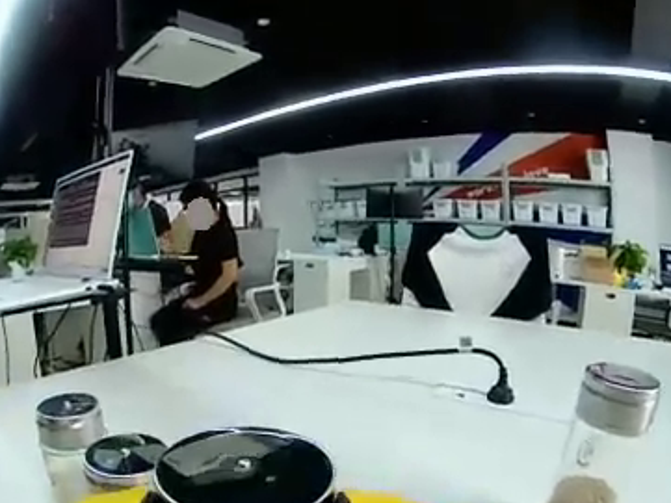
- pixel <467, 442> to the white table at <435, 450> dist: 1.6 inches
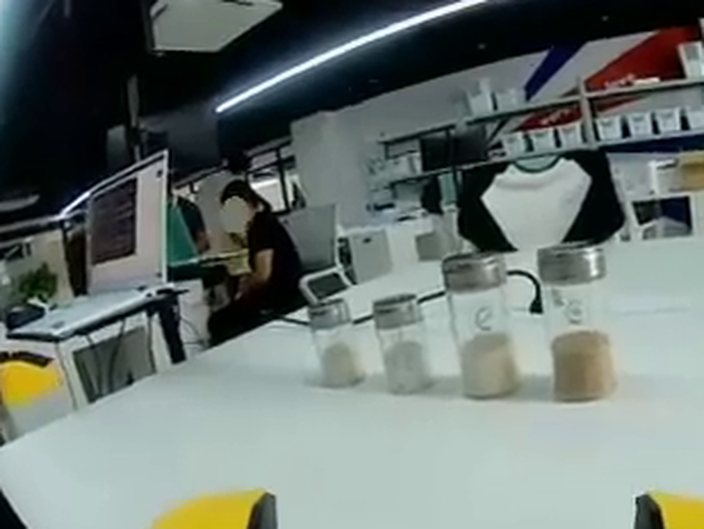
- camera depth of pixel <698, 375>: 12.3 inches
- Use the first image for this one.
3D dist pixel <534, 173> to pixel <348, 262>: 110.2 inches
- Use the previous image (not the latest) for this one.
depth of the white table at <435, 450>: 12.6 inches
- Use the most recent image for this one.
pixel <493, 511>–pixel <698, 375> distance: 8.8 inches
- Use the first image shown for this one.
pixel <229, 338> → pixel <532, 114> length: 205.4 inches
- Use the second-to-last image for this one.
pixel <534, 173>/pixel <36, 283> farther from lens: pixel <534, 173>
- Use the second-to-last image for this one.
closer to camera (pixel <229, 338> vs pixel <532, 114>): pixel <229, 338>
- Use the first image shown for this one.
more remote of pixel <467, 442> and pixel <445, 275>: pixel <445, 275>
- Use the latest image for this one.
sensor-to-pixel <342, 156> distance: 227.5 inches
